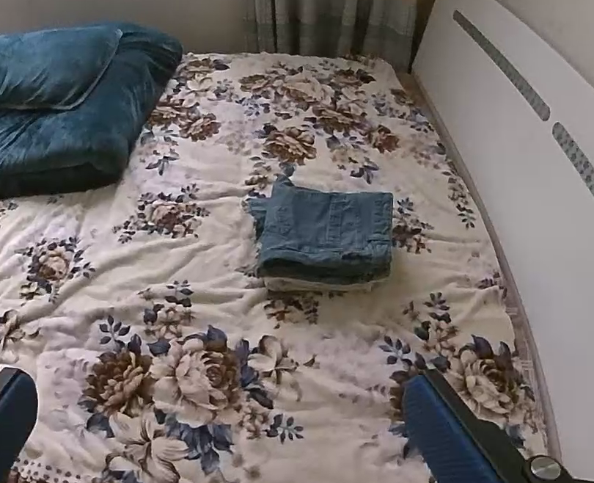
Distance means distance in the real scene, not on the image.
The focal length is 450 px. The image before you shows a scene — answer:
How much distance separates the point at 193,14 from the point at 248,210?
3.851 feet

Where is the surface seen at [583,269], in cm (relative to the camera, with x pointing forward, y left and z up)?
(79.2, -59.8, -5.7)

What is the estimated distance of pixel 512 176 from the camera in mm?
1071

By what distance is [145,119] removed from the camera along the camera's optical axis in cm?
129.1

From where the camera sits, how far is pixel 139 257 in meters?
0.96

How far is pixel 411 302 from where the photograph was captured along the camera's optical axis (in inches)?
36.68

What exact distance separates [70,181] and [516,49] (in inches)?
50.12

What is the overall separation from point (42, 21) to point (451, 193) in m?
1.85

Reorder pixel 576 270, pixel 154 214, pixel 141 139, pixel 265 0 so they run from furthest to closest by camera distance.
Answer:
pixel 265 0
pixel 141 139
pixel 154 214
pixel 576 270

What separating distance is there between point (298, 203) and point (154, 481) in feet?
2.04

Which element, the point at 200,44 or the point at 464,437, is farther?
the point at 200,44

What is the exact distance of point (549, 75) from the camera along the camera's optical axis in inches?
36.54

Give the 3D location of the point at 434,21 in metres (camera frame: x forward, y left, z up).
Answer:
(1.553, -0.568, 0.840)

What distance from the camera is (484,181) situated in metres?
1.20

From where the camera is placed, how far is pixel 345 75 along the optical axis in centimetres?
155.5

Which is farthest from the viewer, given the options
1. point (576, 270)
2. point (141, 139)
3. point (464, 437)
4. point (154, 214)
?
point (141, 139)

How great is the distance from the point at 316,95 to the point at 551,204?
2.752 feet

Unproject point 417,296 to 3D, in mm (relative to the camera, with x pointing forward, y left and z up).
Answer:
(943, -262, -117)

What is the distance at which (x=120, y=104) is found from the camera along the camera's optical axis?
3.897 feet

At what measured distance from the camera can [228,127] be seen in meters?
1.29

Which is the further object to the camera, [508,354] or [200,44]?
[200,44]

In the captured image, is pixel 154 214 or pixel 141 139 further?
pixel 141 139

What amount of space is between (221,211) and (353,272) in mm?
371
